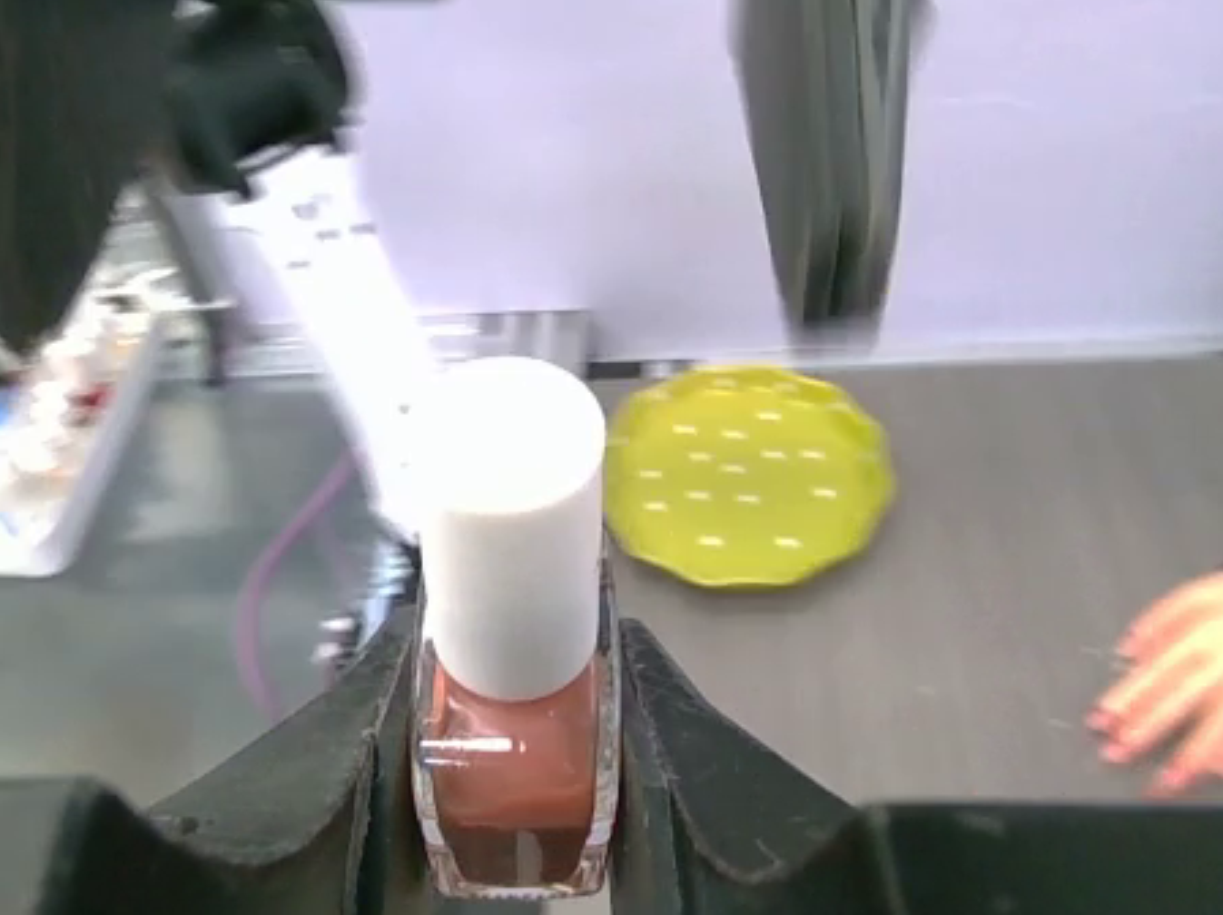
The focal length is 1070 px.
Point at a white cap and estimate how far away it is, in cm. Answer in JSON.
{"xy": [507, 428], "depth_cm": 8.4}
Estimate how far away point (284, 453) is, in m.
0.808
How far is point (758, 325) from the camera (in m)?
0.858
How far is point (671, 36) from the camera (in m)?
0.677
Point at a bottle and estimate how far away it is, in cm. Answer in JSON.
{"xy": [516, 763], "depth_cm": 10.3}
